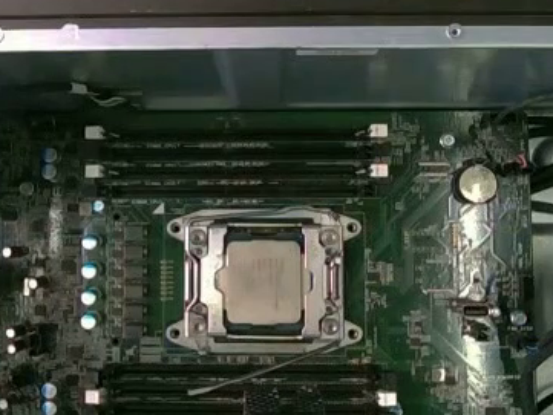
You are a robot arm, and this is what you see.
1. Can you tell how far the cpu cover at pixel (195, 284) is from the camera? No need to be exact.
Maybe 0.32 meters.
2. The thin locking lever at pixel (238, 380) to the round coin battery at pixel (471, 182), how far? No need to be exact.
0.16 meters
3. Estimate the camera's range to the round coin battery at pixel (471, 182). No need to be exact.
0.32 meters.
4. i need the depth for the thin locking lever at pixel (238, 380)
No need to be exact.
The camera is 0.32 meters from the thin locking lever at pixel (238, 380).
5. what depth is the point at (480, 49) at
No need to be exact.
Looks like 0.18 meters.
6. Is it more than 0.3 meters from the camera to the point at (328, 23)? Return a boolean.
false
